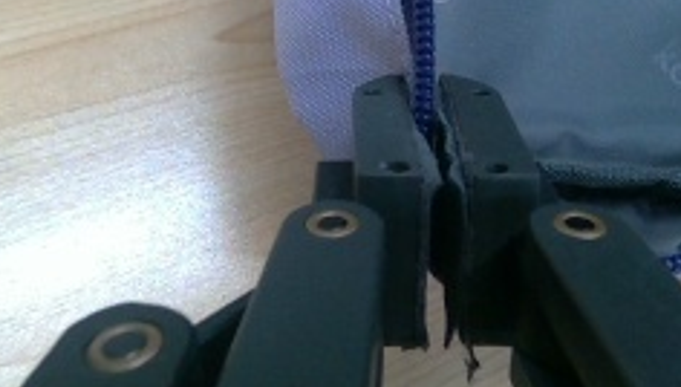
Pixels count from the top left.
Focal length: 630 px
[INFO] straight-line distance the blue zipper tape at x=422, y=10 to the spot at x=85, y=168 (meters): 0.09
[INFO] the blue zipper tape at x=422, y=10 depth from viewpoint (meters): 0.11
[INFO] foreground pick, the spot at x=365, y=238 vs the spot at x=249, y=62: spot at x=365, y=238
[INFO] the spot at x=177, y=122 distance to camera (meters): 0.16
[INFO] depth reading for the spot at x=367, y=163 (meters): 0.09
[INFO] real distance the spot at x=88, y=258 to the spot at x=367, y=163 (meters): 0.09
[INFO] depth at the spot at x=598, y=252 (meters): 0.07
